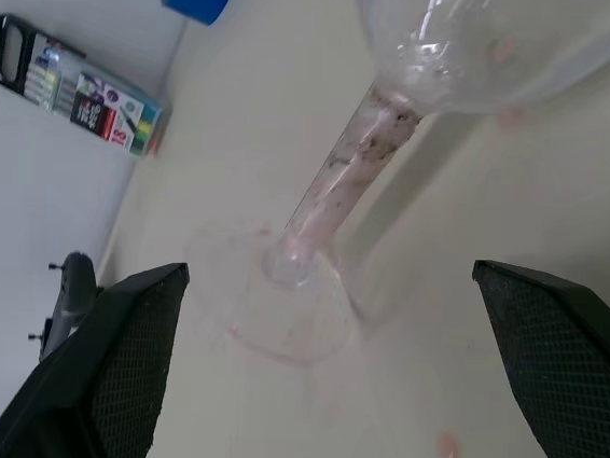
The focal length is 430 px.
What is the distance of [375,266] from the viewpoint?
0.513ft

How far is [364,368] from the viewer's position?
0.500ft

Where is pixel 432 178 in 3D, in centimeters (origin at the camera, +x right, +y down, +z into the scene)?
(4.2, -1.7, 14.0)

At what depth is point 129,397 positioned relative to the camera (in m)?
0.066

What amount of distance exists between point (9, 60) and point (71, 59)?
8.0cm

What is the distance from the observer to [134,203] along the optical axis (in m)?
0.545

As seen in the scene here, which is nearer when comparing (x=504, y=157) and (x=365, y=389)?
(x=504, y=157)

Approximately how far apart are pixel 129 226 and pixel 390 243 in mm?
467

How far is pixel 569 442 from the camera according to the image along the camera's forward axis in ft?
0.227

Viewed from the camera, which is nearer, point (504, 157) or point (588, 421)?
point (588, 421)

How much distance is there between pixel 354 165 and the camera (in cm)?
13.8

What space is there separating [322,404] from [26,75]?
1.651ft

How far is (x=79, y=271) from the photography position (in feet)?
1.731

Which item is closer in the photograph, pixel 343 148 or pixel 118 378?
pixel 118 378

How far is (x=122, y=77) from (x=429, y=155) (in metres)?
0.441

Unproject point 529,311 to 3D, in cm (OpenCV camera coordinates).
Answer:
(4.3, 1.6, 8.1)

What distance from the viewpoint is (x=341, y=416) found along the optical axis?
0.158 m

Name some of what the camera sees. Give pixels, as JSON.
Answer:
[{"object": "bowl", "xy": [489, 31]}]
